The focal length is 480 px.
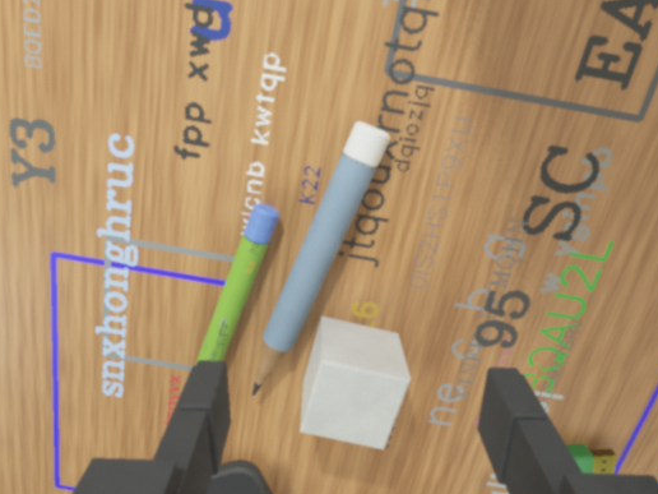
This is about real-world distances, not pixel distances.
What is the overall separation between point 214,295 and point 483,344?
0.125m

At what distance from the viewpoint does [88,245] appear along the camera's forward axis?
0.667 ft

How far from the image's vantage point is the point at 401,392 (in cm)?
18.8

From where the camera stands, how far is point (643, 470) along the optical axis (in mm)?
250

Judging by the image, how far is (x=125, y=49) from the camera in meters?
0.175

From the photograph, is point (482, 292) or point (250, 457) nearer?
point (482, 292)

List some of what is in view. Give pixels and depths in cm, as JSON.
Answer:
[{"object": "block", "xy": [353, 383], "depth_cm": 18.7}, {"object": "marker", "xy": [321, 244], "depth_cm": 18.9}]

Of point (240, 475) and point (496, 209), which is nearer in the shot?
point (496, 209)

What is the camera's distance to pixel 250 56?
177 mm

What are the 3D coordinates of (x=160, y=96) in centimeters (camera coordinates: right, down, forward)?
(-6.6, -5.8, 18.2)

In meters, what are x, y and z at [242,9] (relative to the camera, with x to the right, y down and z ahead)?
(-0.031, -0.086, 0.171)

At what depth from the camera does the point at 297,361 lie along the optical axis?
22.5 centimetres

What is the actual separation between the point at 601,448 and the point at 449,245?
5.40 inches

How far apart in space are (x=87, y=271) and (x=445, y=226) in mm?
158

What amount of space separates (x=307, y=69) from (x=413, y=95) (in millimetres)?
41

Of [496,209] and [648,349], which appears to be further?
[648,349]

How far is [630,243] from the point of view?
20.5 centimetres

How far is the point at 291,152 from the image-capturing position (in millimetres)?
190
